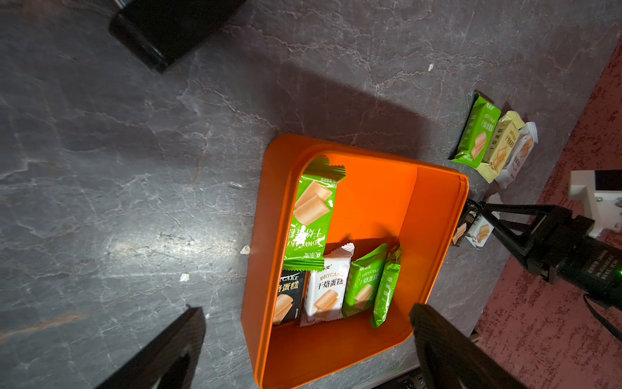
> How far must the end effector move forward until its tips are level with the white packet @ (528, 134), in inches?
10.3 inches
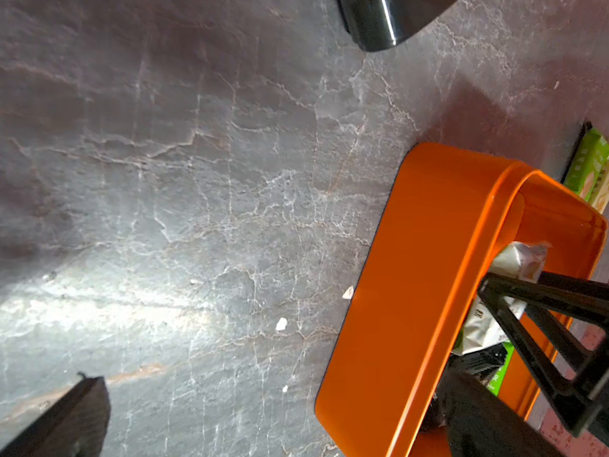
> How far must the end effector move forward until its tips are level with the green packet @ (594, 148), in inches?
9.9 inches
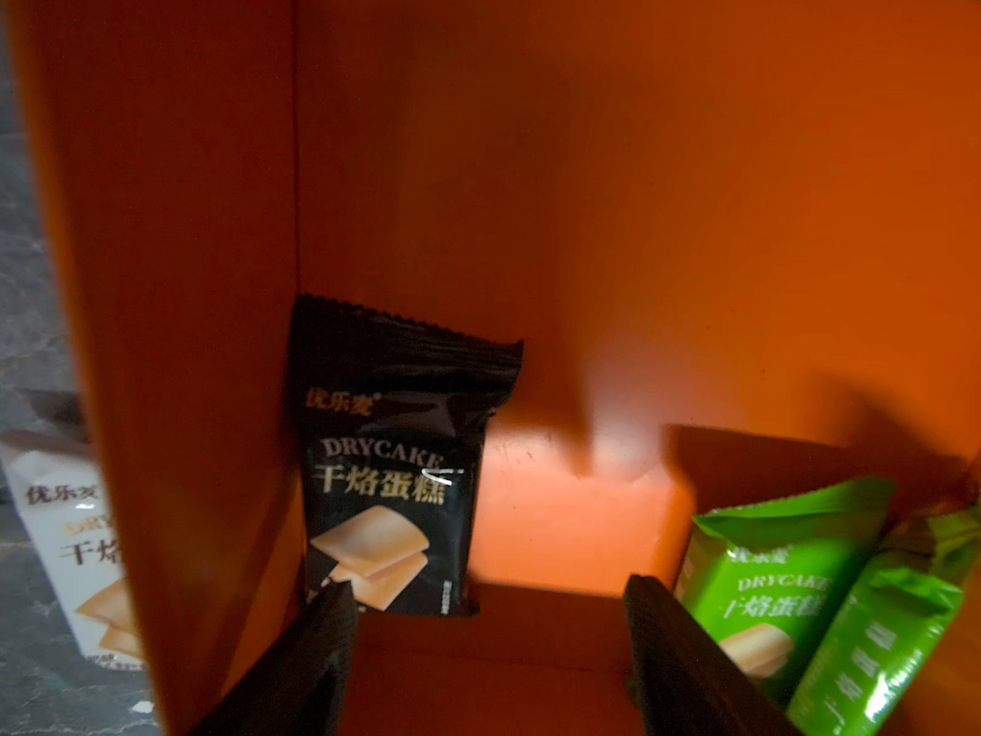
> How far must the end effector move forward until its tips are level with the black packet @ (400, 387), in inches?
0.8 inches
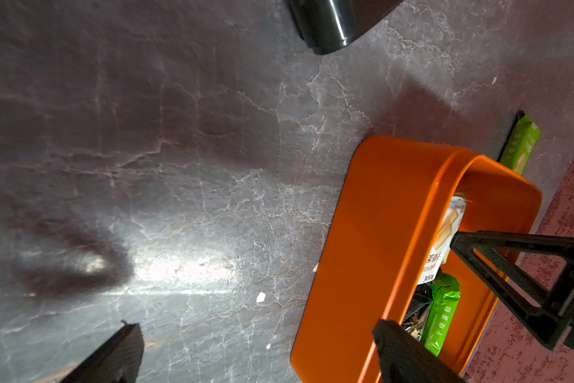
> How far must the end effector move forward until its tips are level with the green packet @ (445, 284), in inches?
4.5 inches
